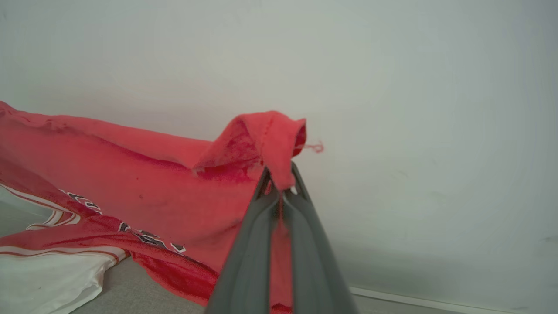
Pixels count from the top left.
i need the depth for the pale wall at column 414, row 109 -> Close to 22.1 centimeters.
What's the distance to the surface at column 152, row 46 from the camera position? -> Looks like 22.5 centimeters.
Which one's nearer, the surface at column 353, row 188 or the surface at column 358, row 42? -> The surface at column 358, row 42.
